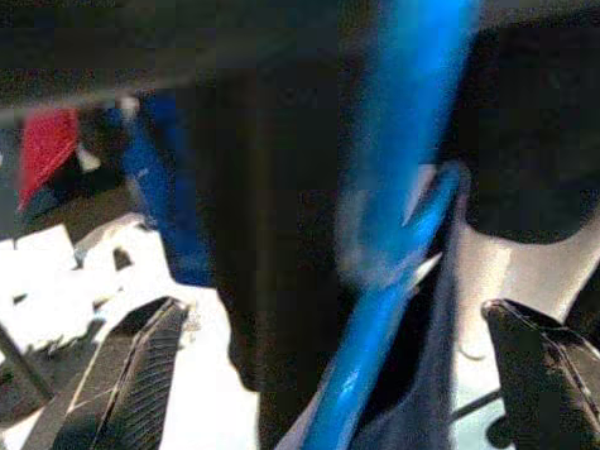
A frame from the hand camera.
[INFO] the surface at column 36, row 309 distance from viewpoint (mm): 1199
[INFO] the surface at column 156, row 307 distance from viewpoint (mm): 103
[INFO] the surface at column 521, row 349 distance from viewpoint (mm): 97
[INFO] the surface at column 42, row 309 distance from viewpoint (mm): 1197
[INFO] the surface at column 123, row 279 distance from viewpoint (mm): 1253
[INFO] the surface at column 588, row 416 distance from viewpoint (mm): 72
